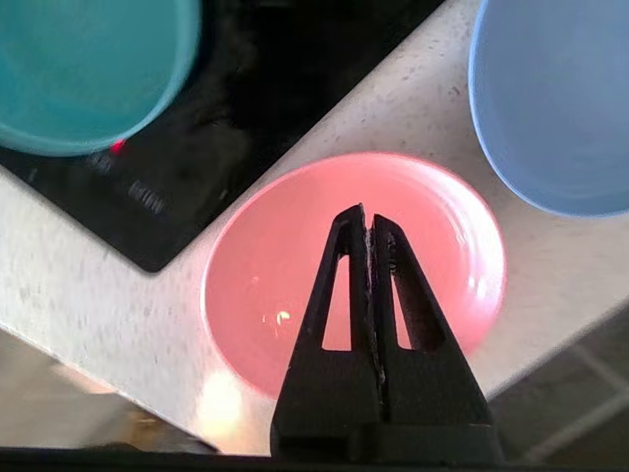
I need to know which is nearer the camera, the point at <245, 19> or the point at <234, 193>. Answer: The point at <245, 19>
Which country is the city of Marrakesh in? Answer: Marrakesh is in Morocco.
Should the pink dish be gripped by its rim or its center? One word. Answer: Rim
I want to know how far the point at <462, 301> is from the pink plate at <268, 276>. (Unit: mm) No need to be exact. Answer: 144 millimetres
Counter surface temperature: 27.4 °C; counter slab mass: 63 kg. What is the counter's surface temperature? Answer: The counter's surface temperature is 27.4 °C.
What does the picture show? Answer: A black gripper is over a pink dish on a pale speckled counter, with a teal dish on a black panel and a blue dish nearby.
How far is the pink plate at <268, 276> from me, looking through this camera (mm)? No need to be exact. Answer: 288 millimetres
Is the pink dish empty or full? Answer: Empty
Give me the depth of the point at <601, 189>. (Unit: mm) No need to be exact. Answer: 293 millimetres
